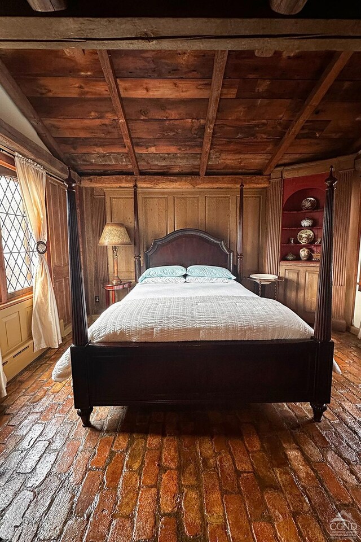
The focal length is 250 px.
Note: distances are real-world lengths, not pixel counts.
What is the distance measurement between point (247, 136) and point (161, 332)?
116 inches

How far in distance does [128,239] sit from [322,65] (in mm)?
3090

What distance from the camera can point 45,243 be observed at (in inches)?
125

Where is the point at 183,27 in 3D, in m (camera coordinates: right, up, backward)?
(0.02, 1.40, -1.45)

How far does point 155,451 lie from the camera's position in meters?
1.66

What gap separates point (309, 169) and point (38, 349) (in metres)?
4.50

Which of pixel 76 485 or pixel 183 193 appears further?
pixel 183 193

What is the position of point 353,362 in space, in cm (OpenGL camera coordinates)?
(196, -103, -288)

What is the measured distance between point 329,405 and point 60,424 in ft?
7.19

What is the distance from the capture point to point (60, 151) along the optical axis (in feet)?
11.7

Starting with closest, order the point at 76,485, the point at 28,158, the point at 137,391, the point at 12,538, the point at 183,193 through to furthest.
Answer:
the point at 12,538, the point at 76,485, the point at 137,391, the point at 28,158, the point at 183,193

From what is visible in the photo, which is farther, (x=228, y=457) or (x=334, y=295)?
(x=334, y=295)

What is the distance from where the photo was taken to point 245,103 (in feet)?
9.53

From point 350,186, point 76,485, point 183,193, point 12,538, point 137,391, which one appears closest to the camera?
point 12,538

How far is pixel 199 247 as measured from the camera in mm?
4227

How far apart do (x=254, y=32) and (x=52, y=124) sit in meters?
2.64

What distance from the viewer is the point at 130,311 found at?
2012 millimetres

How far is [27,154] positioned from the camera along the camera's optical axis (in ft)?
9.04

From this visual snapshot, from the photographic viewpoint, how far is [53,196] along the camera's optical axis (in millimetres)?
3523

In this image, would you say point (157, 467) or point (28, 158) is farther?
point (28, 158)

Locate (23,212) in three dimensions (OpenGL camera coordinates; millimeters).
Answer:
(-1855, 696, -2992)

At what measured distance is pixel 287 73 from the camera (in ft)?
8.38

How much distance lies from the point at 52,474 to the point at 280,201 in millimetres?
4298
